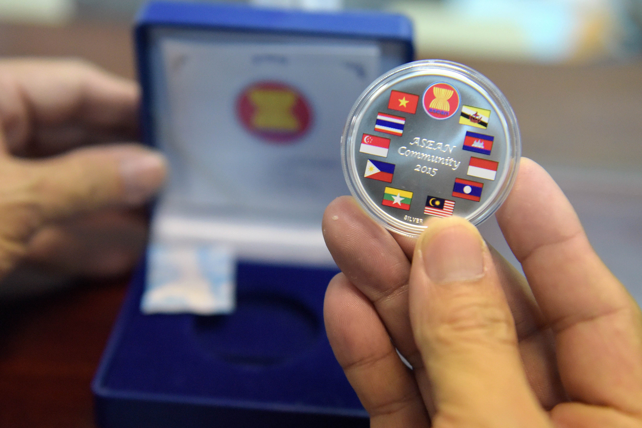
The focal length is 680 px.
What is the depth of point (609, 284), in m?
0.159
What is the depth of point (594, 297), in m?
0.159
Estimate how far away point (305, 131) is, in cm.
21.6
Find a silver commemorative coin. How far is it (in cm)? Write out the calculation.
Location: (431, 145)
Edge pixels: (343, 172), (515, 119)
Span in the image = sqrt((515 - 343)^2 + (172 - 119)^2) = 180 px
Actual span: about 4.3 cm
Depth = focal length * actual span / span in the image = 680 * 4.3 / 180 = 16.2 cm
